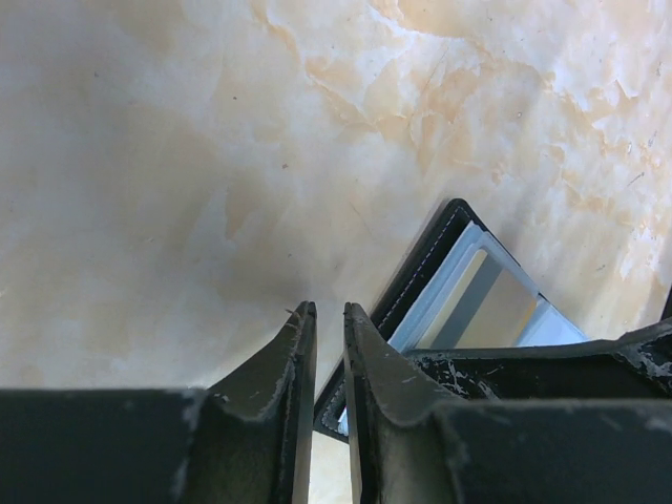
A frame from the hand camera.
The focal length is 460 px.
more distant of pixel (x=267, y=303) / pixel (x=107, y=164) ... pixel (x=267, y=303)
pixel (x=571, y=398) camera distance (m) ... 0.128
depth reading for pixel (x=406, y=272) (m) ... 0.175
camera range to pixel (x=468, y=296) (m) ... 0.184
